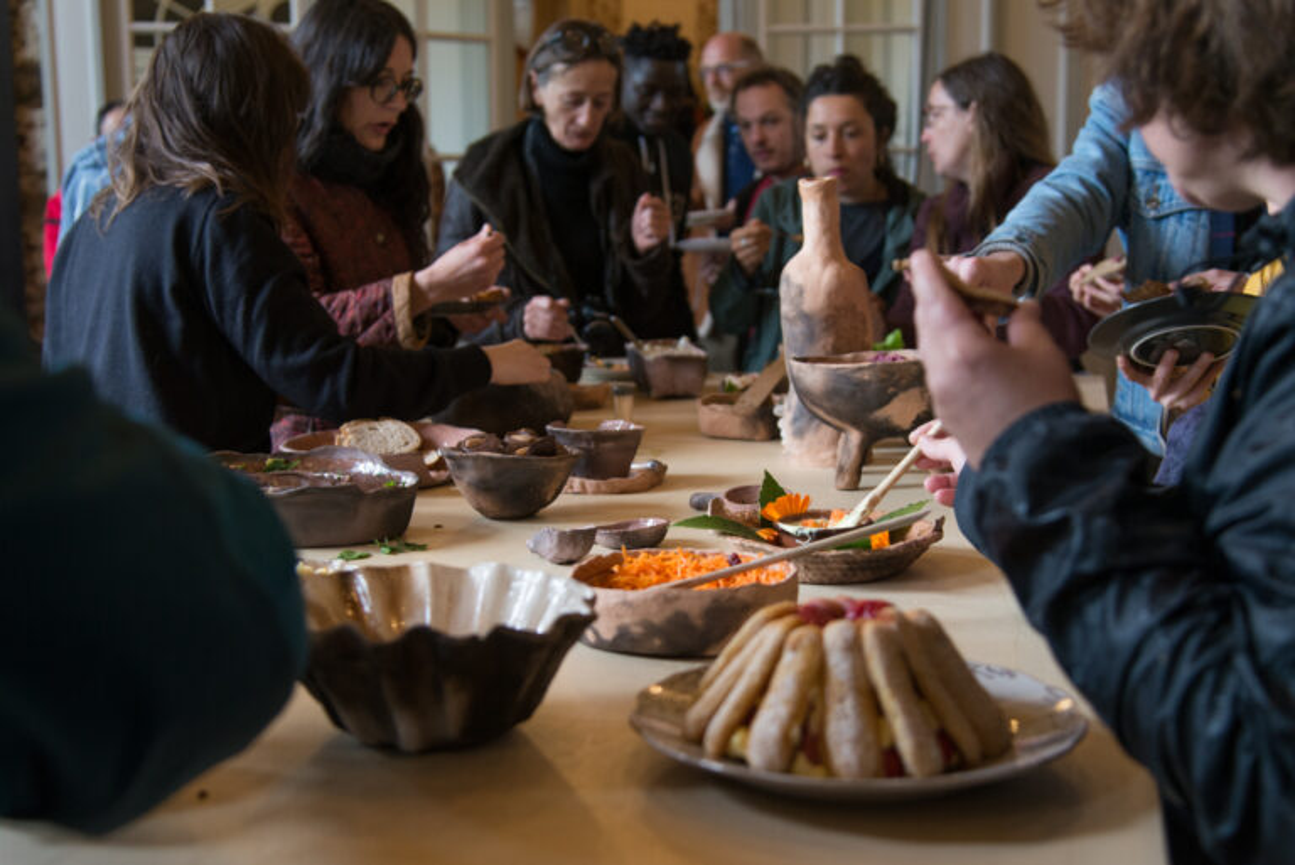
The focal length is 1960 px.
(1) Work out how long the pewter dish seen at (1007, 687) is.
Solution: 0.30 m
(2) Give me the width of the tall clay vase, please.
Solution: 0.12 m
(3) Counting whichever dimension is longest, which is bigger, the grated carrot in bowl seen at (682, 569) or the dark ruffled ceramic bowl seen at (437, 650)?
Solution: the dark ruffled ceramic bowl
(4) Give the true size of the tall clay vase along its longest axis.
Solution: 0.37 m
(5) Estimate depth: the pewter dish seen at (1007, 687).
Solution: 1.43 m
